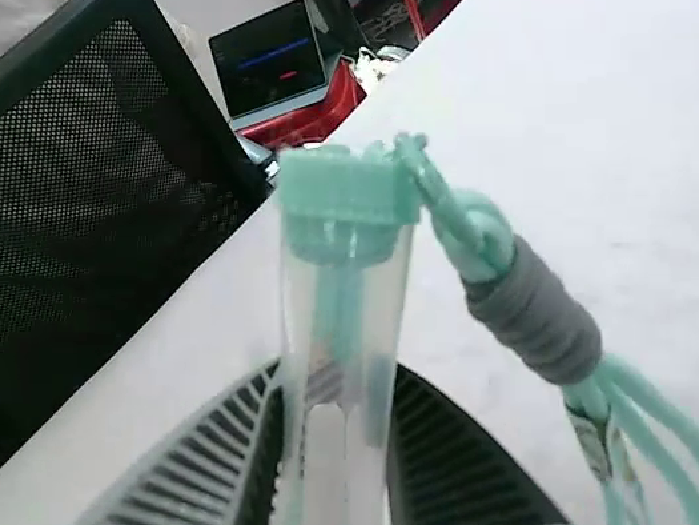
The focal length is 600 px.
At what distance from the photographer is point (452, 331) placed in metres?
0.281

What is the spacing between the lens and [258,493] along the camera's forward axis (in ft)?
0.295

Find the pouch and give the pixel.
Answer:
[338,273]

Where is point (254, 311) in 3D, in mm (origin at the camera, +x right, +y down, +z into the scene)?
(-55, 28, 352)

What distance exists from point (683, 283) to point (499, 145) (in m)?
0.133

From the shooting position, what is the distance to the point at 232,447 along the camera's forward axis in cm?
9.5

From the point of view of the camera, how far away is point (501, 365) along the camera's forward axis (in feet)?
0.851

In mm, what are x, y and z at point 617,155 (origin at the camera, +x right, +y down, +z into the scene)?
(135, -54, 303)

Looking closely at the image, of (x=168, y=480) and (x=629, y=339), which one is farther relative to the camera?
(x=629, y=339)

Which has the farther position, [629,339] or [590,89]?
[590,89]

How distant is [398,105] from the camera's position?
41.5cm

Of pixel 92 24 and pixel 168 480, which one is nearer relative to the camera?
pixel 168 480

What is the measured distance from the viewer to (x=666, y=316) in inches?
9.49

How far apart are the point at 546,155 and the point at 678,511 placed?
0.614ft

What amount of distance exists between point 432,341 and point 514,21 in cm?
25.4

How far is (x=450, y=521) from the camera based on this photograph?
83 mm

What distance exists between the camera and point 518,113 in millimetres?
354

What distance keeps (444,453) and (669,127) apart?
0.267 metres
